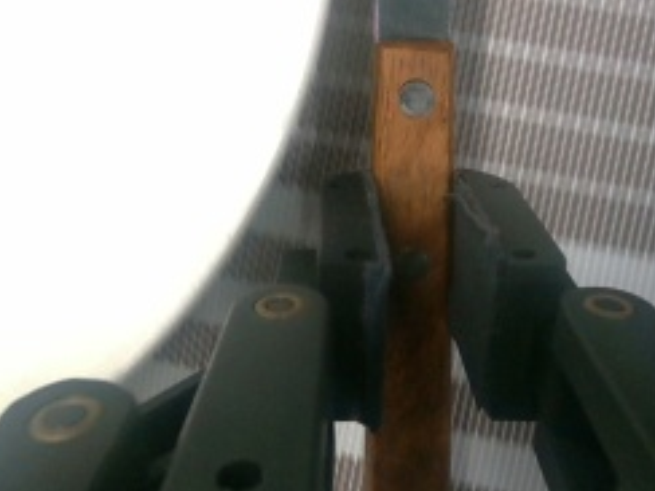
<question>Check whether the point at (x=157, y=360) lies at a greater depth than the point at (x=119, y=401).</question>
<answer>Yep</answer>
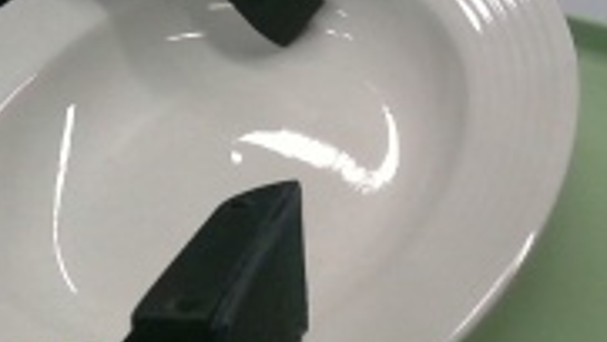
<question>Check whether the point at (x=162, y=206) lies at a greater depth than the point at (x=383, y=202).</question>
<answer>Yep</answer>
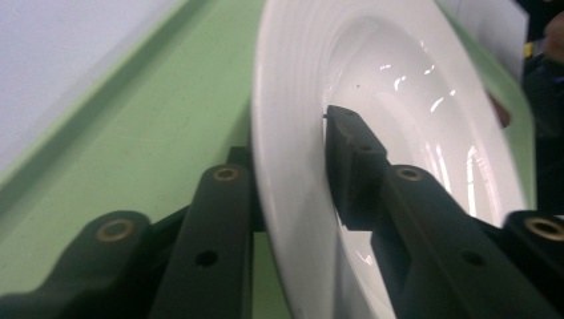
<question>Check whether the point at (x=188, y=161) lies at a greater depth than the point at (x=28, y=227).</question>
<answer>Yep</answer>
